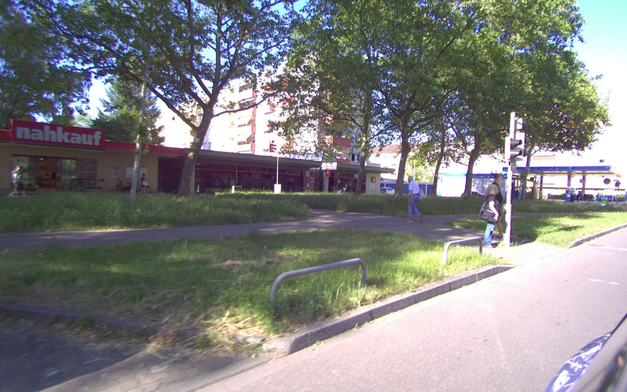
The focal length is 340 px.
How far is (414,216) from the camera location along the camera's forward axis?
15299 millimetres

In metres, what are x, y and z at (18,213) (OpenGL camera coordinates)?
(-7.29, -0.41, -8.25)

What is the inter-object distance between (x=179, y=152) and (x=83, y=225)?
69.2 ft

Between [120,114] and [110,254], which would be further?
[120,114]

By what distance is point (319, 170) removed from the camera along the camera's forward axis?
142ft

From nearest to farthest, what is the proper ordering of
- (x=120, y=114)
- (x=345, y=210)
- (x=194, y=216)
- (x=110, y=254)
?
(x=110, y=254), (x=194, y=216), (x=345, y=210), (x=120, y=114)

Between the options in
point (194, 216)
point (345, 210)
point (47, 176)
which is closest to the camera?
point (194, 216)

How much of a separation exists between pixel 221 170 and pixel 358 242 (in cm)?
2720

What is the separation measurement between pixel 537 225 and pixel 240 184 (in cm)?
2674

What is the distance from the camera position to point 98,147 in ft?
78.2

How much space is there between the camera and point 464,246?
807cm

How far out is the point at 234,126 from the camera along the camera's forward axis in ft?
190

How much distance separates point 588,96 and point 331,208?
55.1ft

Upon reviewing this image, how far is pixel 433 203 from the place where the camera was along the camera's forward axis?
2086 cm

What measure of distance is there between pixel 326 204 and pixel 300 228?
9.25 metres

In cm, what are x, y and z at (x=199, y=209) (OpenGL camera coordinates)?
(-370, -43, -1101)

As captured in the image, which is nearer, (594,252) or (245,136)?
(594,252)

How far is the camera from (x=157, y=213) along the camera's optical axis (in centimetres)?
950

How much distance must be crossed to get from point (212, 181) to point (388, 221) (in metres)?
23.7

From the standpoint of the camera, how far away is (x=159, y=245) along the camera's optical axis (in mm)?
6275

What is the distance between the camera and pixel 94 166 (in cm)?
2557

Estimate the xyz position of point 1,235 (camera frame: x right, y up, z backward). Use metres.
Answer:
(-6.27, -0.76, -6.71)

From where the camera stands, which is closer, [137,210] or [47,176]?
[137,210]
